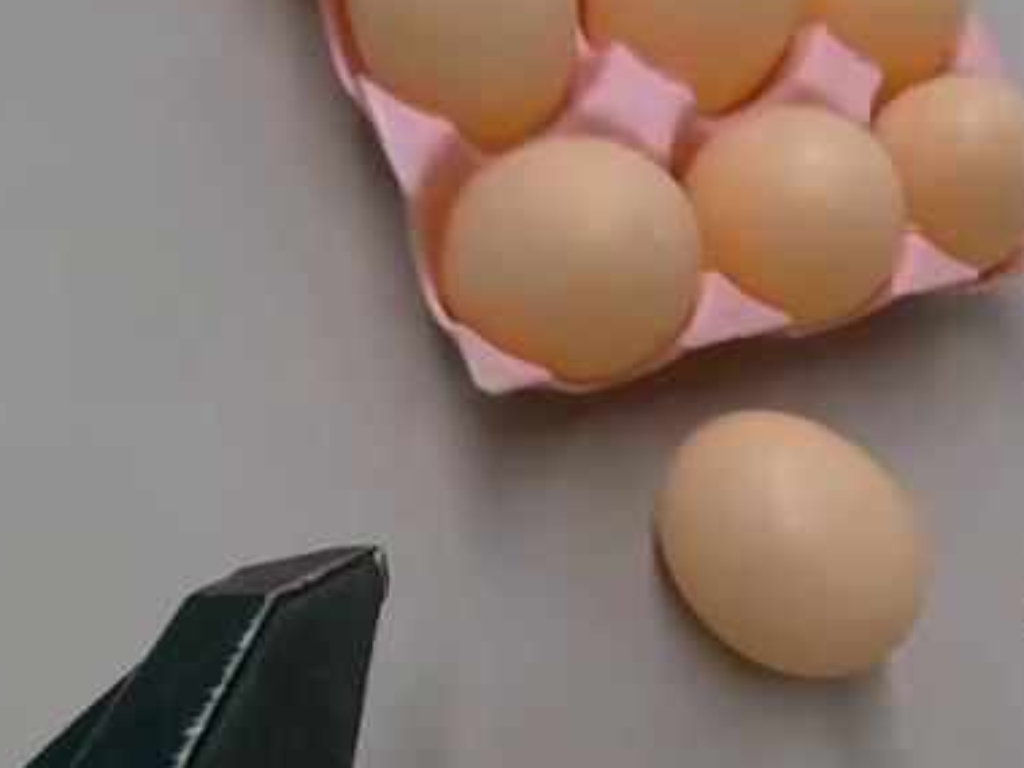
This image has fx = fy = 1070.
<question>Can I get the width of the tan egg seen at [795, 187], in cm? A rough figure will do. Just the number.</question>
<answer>4</answer>
